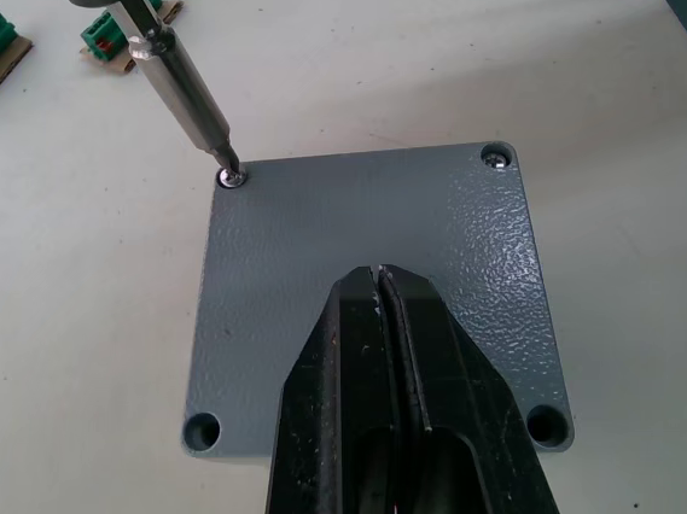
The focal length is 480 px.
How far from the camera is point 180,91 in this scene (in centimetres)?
9.5

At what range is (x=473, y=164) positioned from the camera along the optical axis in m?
0.119

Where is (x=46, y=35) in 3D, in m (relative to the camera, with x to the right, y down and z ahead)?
(-0.167, -0.124, 0.256)

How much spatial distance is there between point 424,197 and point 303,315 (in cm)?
4.1

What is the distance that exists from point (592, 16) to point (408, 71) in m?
0.092

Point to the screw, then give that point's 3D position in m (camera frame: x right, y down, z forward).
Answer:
[231,179], at (-0.029, -0.020, 0.122)

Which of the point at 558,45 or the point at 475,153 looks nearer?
the point at 475,153

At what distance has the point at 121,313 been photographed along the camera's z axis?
6.91 inches

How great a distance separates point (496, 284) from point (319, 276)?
3.9 centimetres

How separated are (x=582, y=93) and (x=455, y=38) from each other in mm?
62

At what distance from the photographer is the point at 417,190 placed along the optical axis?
0.116 meters

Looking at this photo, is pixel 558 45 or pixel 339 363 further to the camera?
pixel 558 45

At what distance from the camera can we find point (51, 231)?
195 millimetres

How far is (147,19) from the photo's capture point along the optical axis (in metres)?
0.083

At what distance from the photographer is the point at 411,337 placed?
69 millimetres

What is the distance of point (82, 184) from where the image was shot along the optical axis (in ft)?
0.670

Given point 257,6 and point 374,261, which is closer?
point 374,261

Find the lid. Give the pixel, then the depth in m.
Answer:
[361, 215], 0.114 m

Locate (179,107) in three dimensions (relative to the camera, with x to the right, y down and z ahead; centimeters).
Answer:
(-3.5, -3.2, 9.8)
